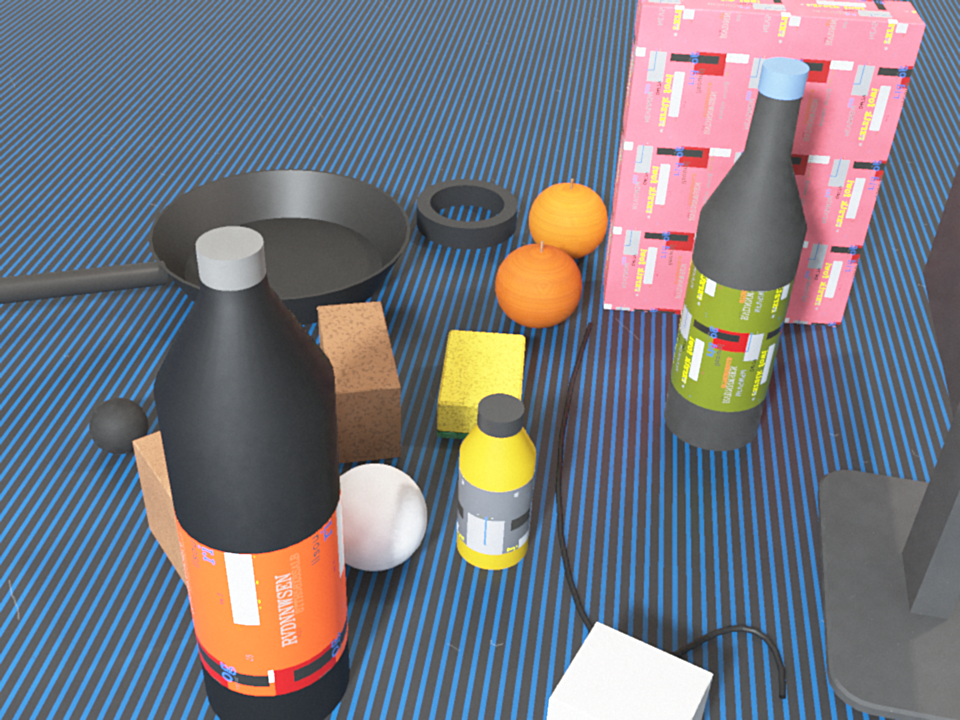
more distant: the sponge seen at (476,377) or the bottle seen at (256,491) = the sponge
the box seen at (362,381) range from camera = 814 millimetres
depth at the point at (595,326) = 1003 millimetres
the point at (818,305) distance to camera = 1005 millimetres
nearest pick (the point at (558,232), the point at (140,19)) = the point at (558,232)
